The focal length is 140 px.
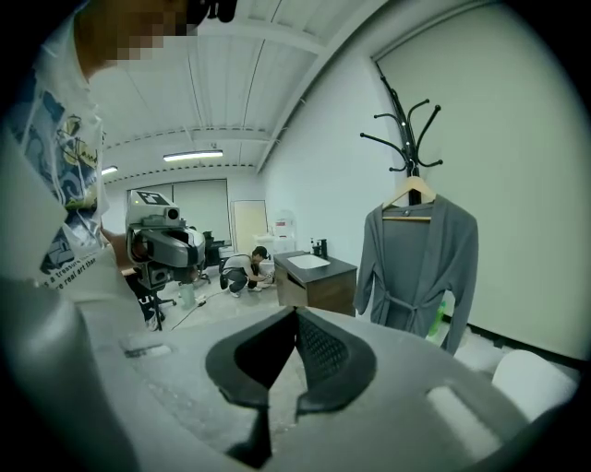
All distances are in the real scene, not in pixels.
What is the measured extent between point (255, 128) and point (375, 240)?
2885mm

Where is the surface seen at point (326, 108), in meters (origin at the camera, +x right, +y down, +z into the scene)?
(0.309, -1.318, 1.124)

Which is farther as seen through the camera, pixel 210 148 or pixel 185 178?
pixel 185 178

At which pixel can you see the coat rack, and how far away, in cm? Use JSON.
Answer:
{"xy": [406, 128], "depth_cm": 40.0}

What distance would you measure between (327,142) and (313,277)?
126.5cm

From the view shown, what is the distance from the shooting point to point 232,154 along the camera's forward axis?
3.165m

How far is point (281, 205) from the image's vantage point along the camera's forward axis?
2.682m

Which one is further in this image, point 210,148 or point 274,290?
point 210,148

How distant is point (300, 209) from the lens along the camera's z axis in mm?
1908

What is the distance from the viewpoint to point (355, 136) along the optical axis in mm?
899

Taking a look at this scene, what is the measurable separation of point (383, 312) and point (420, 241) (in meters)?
0.329

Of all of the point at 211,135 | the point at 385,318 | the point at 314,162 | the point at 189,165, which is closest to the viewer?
the point at 385,318

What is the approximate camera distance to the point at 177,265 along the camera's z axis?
0.425ft

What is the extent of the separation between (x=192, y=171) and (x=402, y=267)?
520.3cm

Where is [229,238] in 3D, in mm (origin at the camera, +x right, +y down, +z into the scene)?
(-2136, 78, 4199)

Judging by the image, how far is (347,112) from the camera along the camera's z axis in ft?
2.981

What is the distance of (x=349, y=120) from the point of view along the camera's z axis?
91.4cm

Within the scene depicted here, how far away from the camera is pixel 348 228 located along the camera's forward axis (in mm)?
1109
